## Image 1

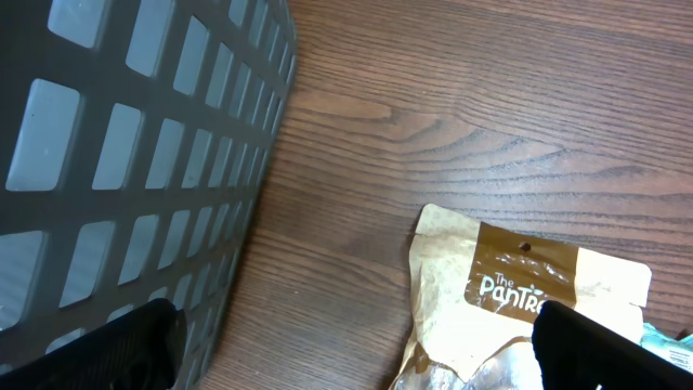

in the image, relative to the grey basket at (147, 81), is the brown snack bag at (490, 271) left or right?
right
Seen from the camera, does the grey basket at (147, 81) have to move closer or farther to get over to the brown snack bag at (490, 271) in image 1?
farther
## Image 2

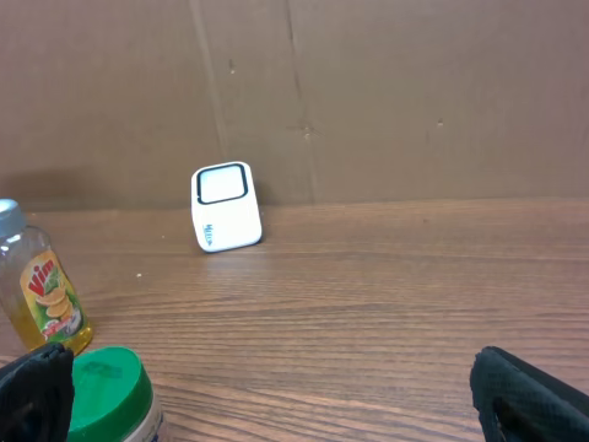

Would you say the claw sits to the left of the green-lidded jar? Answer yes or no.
no
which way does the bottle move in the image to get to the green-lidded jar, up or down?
down
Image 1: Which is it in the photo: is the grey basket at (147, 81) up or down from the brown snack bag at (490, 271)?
up
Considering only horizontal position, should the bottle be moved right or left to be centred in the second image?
right
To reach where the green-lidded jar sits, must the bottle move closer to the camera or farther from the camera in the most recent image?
closer
